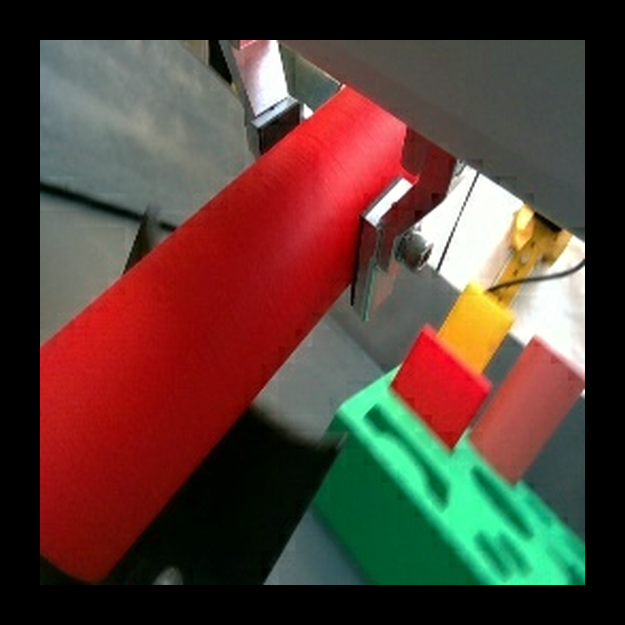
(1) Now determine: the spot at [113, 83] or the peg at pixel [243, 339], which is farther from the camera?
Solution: The spot at [113, 83].
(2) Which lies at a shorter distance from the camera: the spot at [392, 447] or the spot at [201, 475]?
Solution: The spot at [201, 475].
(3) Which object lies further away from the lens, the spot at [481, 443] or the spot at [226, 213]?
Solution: The spot at [481, 443].
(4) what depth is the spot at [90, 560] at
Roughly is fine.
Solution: 8cm.
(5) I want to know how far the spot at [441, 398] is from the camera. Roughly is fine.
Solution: 27cm.
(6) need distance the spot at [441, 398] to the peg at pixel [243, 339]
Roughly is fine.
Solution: 22cm.
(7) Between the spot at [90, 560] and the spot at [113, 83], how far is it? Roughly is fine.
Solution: 37cm.
